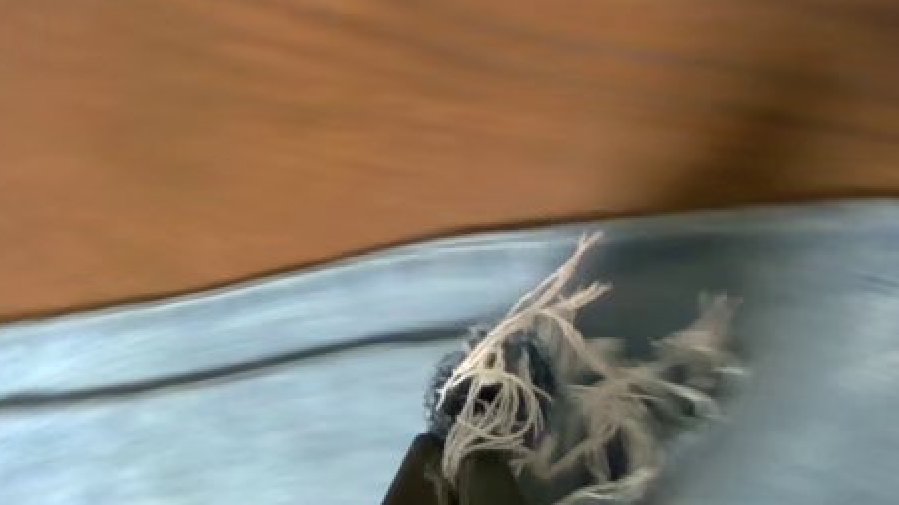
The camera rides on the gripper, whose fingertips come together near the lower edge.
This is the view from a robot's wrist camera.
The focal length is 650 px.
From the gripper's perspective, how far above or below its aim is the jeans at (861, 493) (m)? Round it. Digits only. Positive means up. -0.07
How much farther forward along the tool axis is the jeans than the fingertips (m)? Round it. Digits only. 0.06
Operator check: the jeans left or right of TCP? right
